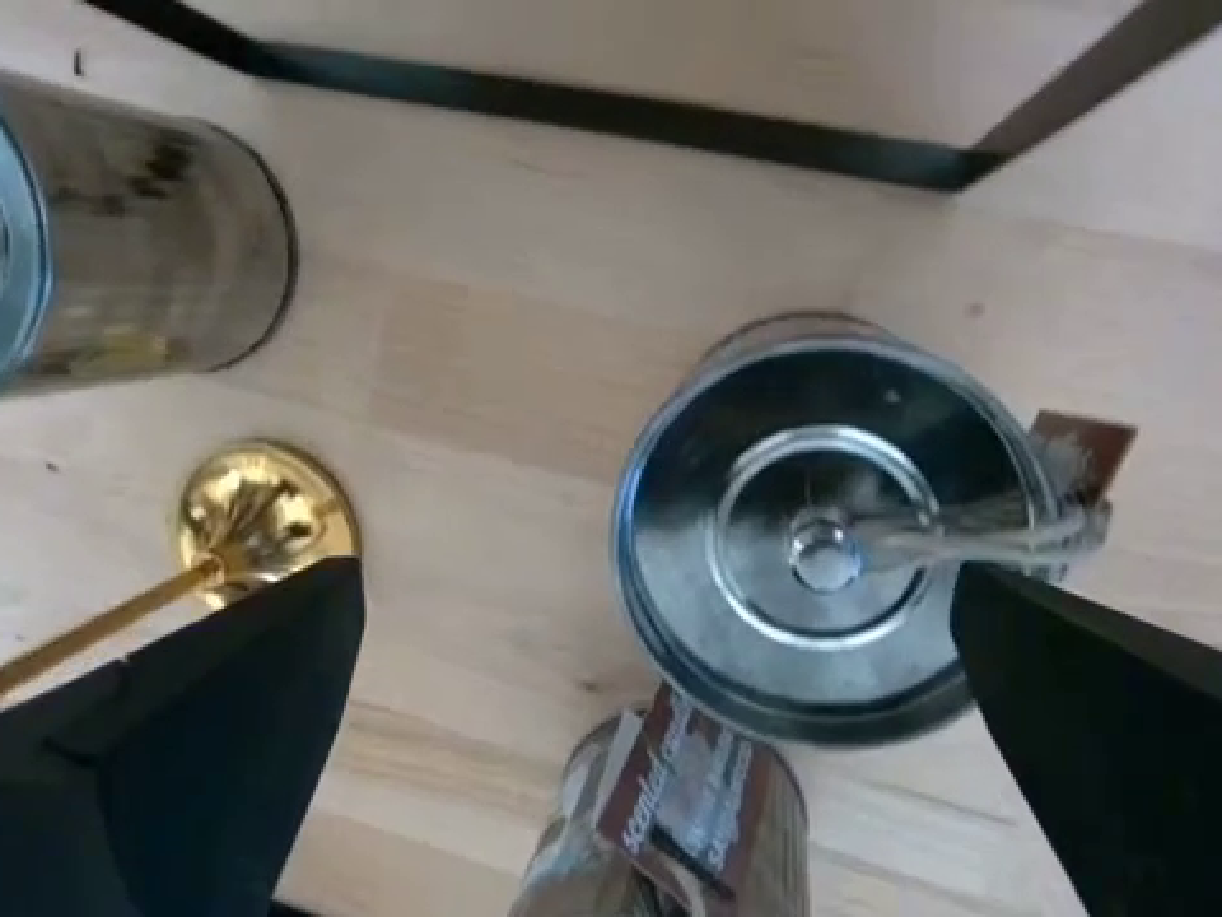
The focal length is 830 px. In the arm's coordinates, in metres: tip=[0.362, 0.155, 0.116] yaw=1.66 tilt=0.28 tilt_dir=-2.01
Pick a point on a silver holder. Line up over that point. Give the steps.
Silver holder: at (836, 546)
Going straight down, the gripper lands at: (703, 508)
Error right in the picture ≈ 0.024 m
Error up in the picture ≈ -0.005 m
Picture right, in the arm's axes = (cos(yaw), sin(yaw)) = (cos(1.66), sin(1.66)) = (-0.089, 0.996)
Picture up, in the arm's axes = (-sin(yaw), cos(yaw)) = (-0.996, -0.089)
Move = error right × picture right + error up × picture up = 0.024 × (-0.089, 0.996) + (-0.005) × (-0.996, -0.089) = (0.003, 0.024) m
Goal = tip + move = (0.362, 0.155) + (0.003, 0.024) = (0.365, 0.179) m
Length of the move = √(0.003² + 0.024²) = 0.024 m
Lined up before the move (within 0.02 m)? 0.024 ≥ 0.02, so no
